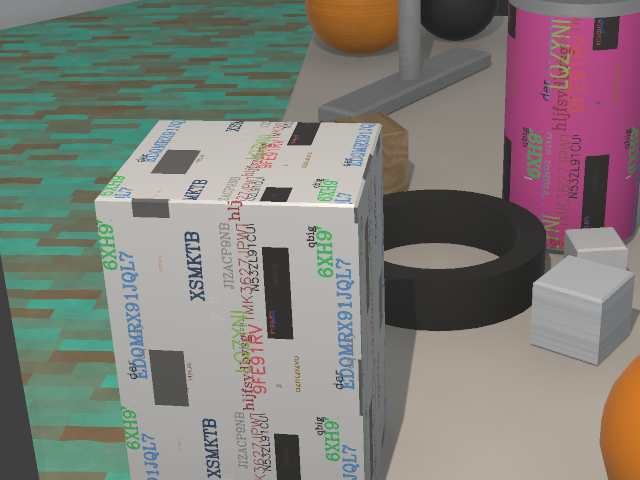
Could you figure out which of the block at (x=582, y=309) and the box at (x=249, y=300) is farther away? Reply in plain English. The more distant is the block.
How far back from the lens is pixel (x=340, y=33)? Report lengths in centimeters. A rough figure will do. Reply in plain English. Estimated at 84 cm.
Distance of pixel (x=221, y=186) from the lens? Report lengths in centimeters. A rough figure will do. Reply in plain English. Estimated at 34 cm.
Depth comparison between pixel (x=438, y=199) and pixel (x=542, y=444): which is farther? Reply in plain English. Pixel (x=438, y=199) is more distant.
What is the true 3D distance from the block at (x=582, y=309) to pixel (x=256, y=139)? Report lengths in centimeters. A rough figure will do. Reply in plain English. The distance is about 16 cm.
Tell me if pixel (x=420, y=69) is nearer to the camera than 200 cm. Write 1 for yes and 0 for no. 1
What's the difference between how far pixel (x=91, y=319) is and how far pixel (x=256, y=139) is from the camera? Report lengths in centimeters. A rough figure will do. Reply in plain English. Close to 161 cm.
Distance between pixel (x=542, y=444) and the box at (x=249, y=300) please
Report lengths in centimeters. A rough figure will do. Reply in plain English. approx 14 cm
